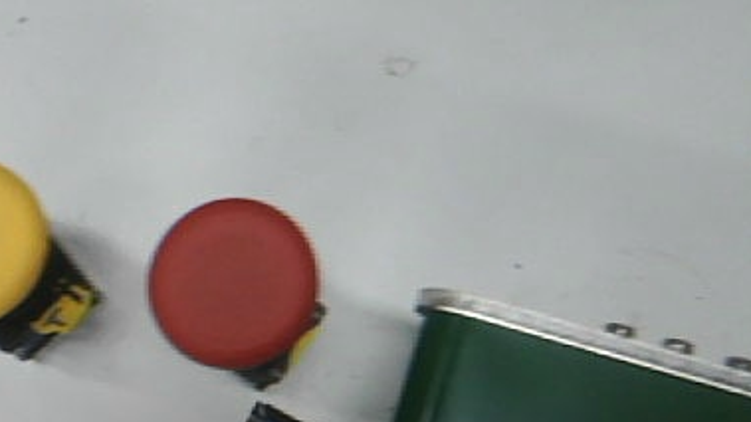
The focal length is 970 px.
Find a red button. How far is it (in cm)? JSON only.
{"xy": [234, 282], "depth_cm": 21.7}
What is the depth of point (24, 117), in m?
0.30
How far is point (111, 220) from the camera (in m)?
0.29
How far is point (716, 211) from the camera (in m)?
0.29
